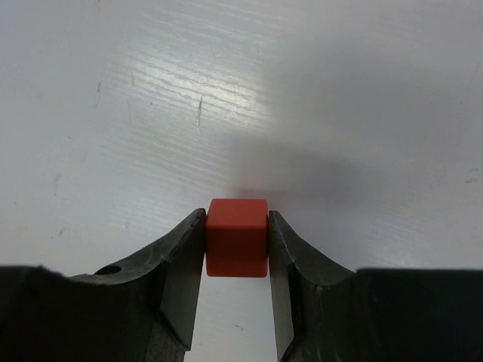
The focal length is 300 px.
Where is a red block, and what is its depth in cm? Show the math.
Position in the image: (237, 222)
Edge pixels: (236, 199), (236, 276)
Apparent size = 276 - 199 = 77 px
Real size ≈ 3.8 cm
Depth = focal length · real size / apparent size = 300 · 3.8 / 77 = 14.8 cm
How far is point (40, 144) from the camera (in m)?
0.191
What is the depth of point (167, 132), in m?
0.181
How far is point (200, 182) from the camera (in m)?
0.187
